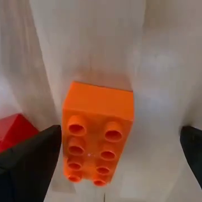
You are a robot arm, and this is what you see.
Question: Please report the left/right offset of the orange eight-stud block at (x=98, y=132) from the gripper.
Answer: 1.4 cm to the left.

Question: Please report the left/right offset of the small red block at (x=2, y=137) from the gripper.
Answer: 6.3 cm to the left.

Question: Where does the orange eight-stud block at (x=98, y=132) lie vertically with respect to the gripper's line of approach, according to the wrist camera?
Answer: 1.6 cm up.

